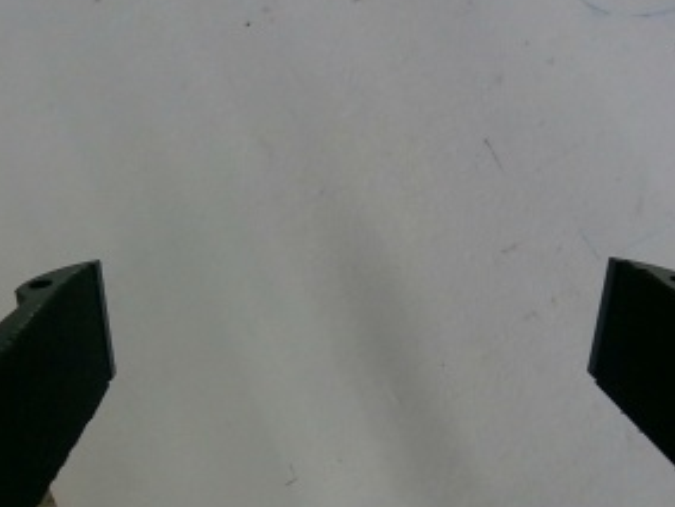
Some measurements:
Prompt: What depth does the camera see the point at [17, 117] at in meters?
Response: 0.233m.

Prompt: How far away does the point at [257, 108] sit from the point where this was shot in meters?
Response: Looks like 0.226m.

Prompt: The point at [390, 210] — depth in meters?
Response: Estimated at 0.219m.

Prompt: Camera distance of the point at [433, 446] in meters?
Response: It's 0.212m away.

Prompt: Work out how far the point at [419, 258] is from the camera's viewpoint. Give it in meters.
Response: 0.217m or so.

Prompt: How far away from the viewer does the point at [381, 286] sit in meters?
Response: I'd estimate 0.217m.

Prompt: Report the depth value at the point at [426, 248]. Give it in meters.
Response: It's roughly 0.217m from the lens.

